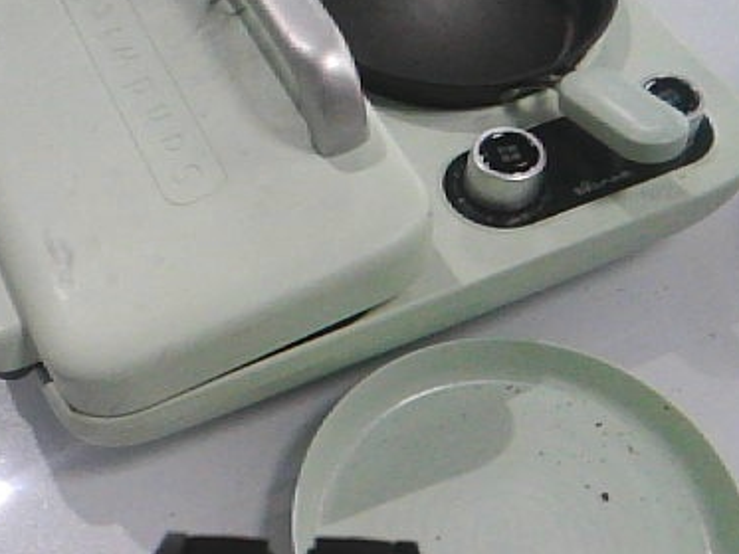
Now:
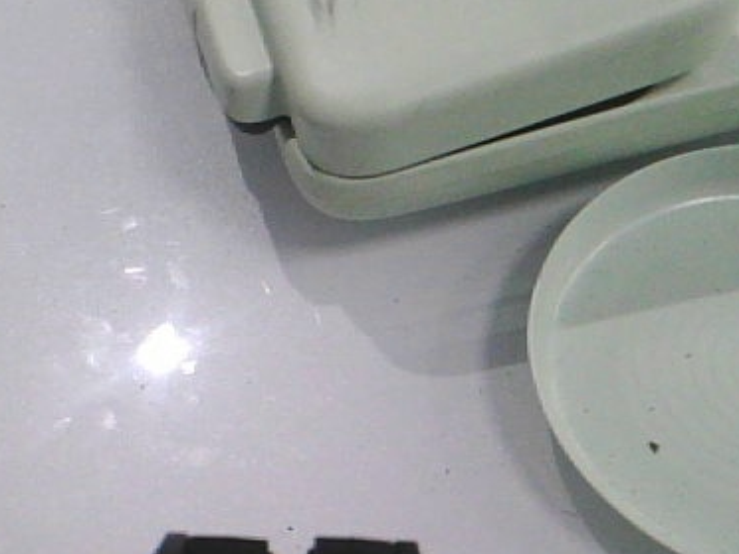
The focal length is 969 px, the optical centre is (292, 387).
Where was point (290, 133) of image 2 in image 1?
[47, 378]
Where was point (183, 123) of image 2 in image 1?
out of view
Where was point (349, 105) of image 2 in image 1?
[96, 359]
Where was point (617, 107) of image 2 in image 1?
[343, 327]
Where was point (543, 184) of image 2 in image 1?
[297, 384]
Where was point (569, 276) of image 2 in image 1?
[327, 473]
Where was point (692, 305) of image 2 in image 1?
[437, 489]
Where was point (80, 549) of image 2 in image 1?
out of view
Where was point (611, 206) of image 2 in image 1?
[355, 406]
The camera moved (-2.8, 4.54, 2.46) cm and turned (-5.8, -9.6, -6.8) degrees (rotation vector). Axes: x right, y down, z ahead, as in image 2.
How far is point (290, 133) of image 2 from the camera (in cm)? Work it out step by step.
In image 1: (47, 378)
Lens distortion: small
Corrected for the turn = (47, 378) rotated by (5.8, 9.6, 6.8) degrees = (221, 262)
Parallax in y = 262 − 133 = 129 px
Pixels from centre = 262 − 387 = -125 px
Depth = (focal length × move down − pixels from centre × move ahead) ÷ parallax = (969 × 4.54 − (-125) × 2.46) ÷ 129 = (4399.26 − (-307.5)) ÷ 129 = 4706.76 ÷ 129 = 36.5 cm
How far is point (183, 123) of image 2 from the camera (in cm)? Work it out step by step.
In image 1: out of view, so can't triangulate
Estimated depth ≈ 45.9 cm
